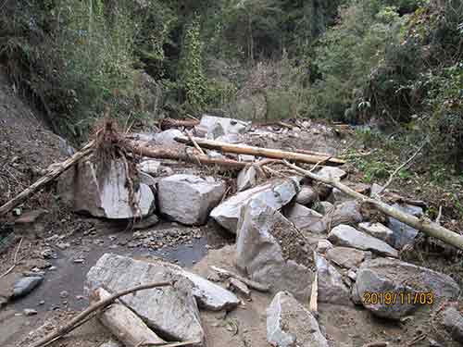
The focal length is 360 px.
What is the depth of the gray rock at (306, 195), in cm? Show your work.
Endpoints: (296, 197), (318, 197)
Physical size ≈ 27.8 cm
Size in pixels = 318 − 296 = 22 px
Depth = focal length × physical size / size in pixels = 360 × 27.8 / 22 = 454.9 cm
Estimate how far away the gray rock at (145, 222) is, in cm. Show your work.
Endpoints: (132, 228), (158, 217)
Physical size ≈ 32.6 cm
Size in pixels = √((158 − 132)² + (228 − 217)²) = 28 px
Depth = focal length × physical size / size in pixels = 360 × 32.6 / 28 = 419.1 cm
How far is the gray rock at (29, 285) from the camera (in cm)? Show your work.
Endpoints: (13, 298), (40, 275)
Physical size ≈ 28.4 cm
Size in pixels = √((40 − 13)² + (298 − 275)²) = 35 px
Depth = focal length × physical size / size in pixels = 360 × 28.4 / 35 = 292.1 cm
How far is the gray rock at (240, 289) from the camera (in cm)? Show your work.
Endpoints: (228, 279), (250, 294)
Physical size ≈ 21.4 cm
Size in pixels = √((250 − 228)² + (294 − 279)²) = 27 px
Depth = focal length × physical size / size in pixels = 360 × 21.4 / 27 = 285.3 cm
